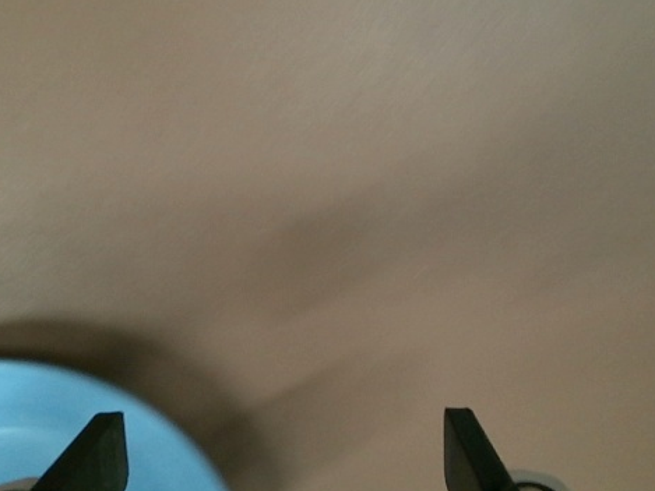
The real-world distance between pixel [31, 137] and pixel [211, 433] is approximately 14 cm.
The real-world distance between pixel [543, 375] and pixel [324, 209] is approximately 13 cm.
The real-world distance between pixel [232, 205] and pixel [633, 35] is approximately 18 cm.
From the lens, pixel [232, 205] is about 22 cm away.
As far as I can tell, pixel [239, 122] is 21 cm from the camera.
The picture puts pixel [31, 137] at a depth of 21 cm.
